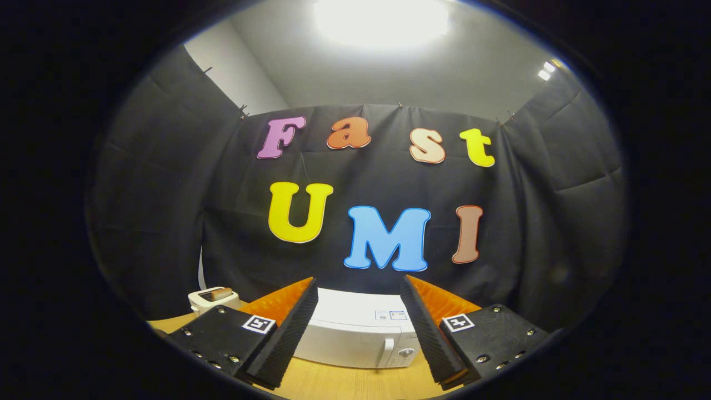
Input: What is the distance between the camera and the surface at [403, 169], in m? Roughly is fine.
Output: 0.76 m.
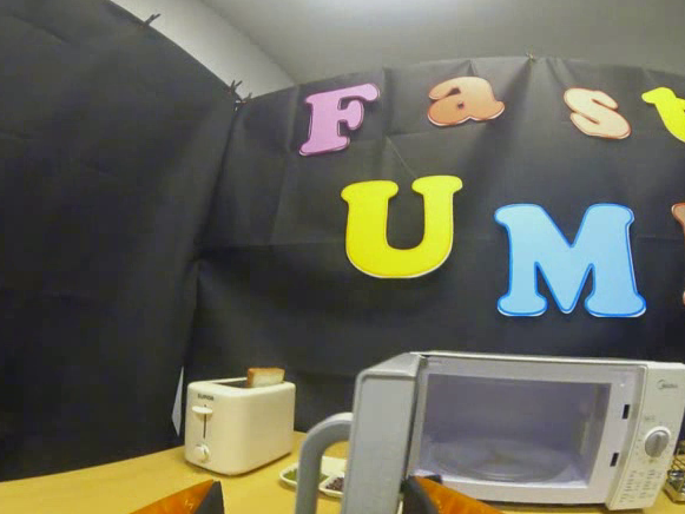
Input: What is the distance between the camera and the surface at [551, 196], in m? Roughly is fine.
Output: 0.81 m.
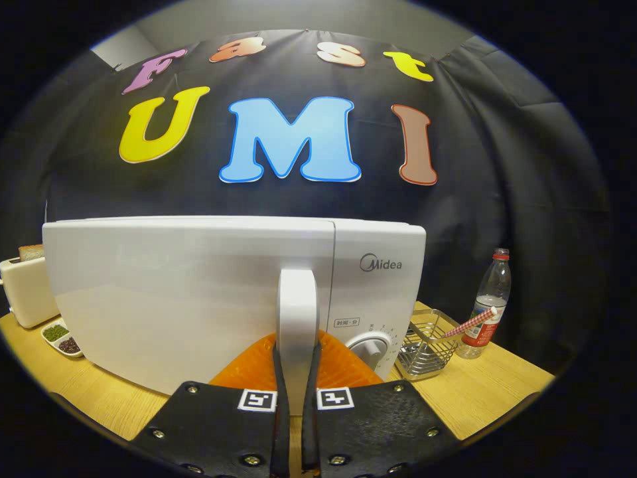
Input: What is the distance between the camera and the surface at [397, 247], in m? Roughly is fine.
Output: 0.14 m.
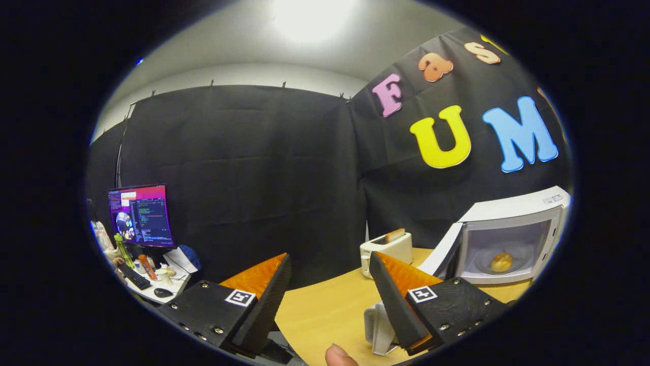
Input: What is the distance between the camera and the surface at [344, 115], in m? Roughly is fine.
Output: 1.15 m.
